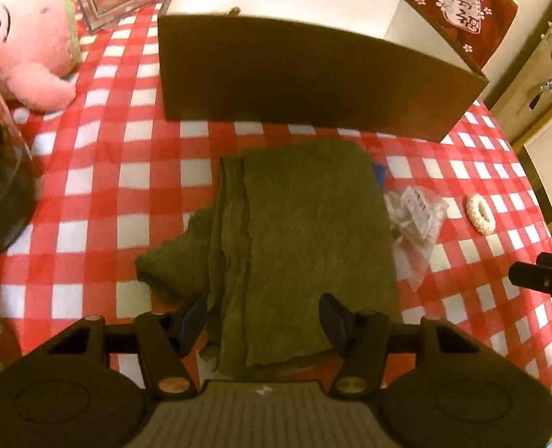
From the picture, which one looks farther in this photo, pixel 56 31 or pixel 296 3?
pixel 296 3

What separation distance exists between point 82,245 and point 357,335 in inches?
8.48

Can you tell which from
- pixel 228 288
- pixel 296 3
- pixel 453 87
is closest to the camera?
pixel 228 288

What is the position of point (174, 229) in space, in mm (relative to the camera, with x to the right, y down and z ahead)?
(-80, 4, 230)

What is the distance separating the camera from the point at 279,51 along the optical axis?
22.1cm

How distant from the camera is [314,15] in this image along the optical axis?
40.0 cm

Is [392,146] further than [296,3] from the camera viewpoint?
No

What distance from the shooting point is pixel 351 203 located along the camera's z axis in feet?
0.76

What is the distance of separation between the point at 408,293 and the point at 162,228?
21.5 centimetres

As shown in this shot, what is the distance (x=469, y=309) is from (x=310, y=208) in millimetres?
193

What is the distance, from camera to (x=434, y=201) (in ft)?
0.88

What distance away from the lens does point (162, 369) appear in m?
0.06

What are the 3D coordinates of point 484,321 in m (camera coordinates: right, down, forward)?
(0.213, 0.098, 0.242)

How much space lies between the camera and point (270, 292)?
18.7cm

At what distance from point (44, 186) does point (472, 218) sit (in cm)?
44.9

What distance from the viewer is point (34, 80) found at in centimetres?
20.6

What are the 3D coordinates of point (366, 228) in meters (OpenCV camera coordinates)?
(0.069, 0.003, 0.224)

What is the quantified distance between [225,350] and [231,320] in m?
0.02

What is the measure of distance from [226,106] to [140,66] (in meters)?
0.15

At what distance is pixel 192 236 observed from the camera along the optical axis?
212 millimetres

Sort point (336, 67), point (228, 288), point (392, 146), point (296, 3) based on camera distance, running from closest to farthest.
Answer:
point (228, 288), point (336, 67), point (392, 146), point (296, 3)

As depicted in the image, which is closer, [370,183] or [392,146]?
[370,183]

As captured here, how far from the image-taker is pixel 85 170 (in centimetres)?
23.4
